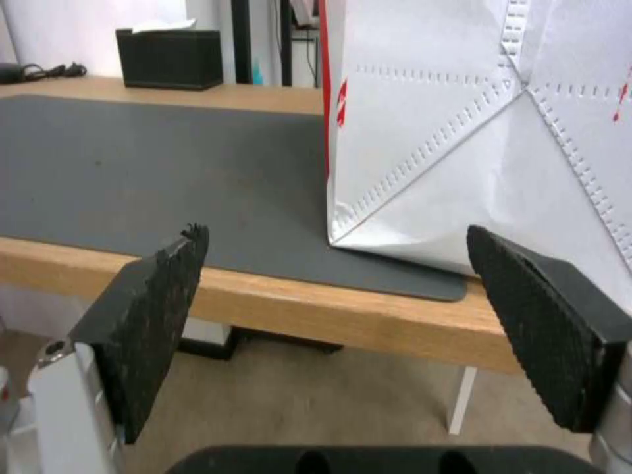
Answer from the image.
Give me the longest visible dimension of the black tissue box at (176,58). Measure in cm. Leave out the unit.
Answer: 22.9
